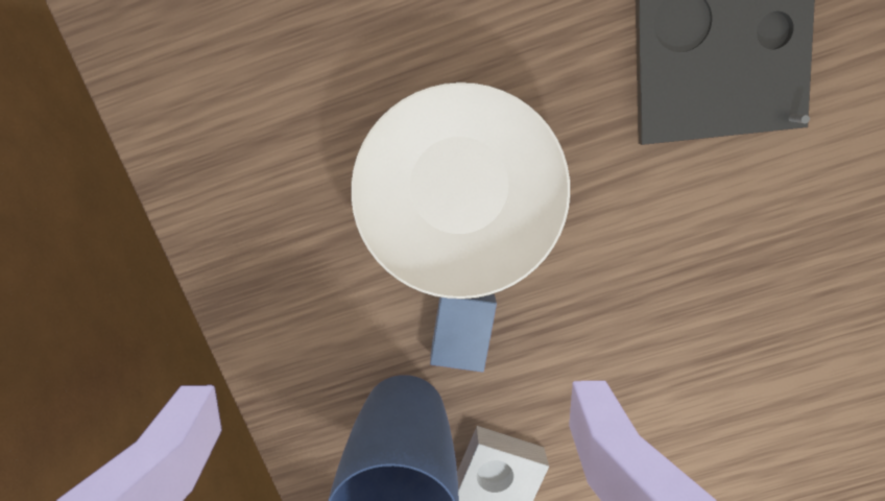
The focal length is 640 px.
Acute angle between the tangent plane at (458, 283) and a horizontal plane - 53 degrees
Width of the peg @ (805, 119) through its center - 0.6 cm
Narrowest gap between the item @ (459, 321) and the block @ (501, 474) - 6.2 cm
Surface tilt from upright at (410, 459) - 0 degrees
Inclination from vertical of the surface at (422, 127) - 58 degrees
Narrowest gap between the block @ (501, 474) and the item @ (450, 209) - 13.5 cm
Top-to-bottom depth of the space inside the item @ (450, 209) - 3.7 cm
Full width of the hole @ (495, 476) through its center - 3.2 cm
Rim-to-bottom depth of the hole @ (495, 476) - 1.5 cm
